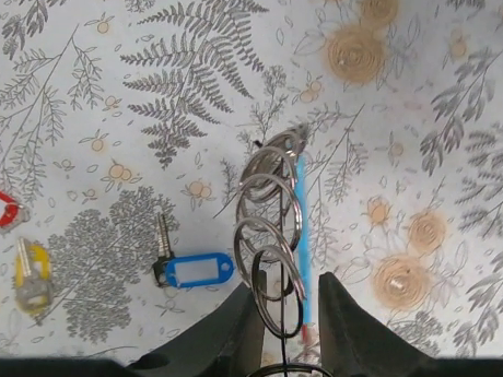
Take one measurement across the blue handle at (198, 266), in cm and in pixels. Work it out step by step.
Actual size ≈ 2.3 cm
Endpoints: (197, 254), (201, 286)
Size in pixels = √((201 - 197)² + (286 - 254)²) = 32 px
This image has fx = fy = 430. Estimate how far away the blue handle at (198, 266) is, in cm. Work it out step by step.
Depth = focal length · actual size / size in pixels = 430 · 2.3 / 32 = 30.9 cm
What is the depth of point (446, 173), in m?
0.313
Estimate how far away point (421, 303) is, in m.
0.310
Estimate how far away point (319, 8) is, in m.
0.315
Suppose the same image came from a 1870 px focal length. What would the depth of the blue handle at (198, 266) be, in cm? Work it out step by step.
Depth = focal length · actual size / size in pixels = 1870 · 2.3 / 32 = 134.4 cm
